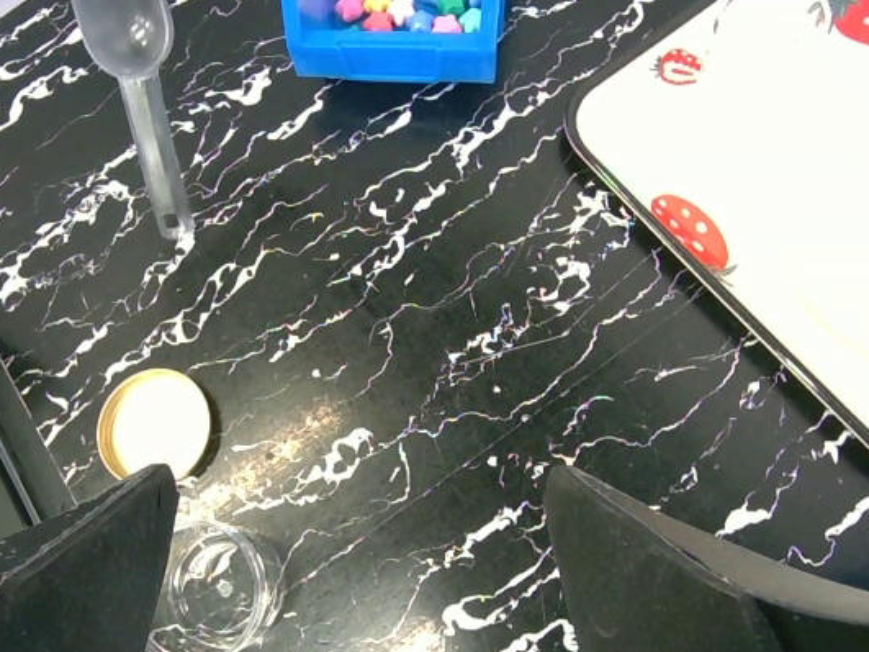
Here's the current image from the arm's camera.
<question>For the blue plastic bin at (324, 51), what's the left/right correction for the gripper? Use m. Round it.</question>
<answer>Approximately 0.03 m to the left.</answer>
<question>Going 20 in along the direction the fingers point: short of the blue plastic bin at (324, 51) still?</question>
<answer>no</answer>
